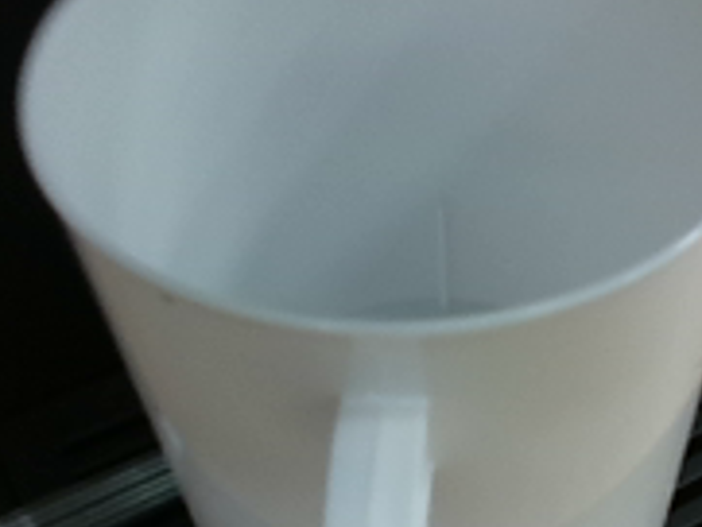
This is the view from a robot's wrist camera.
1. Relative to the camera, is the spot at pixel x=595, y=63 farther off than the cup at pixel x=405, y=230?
no
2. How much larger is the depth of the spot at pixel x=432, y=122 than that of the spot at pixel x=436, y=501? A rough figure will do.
5 cm
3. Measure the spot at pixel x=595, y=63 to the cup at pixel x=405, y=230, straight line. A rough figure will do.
4 cm
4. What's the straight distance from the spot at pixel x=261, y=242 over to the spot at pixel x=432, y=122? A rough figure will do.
3 cm
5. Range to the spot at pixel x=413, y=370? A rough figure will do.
10 cm
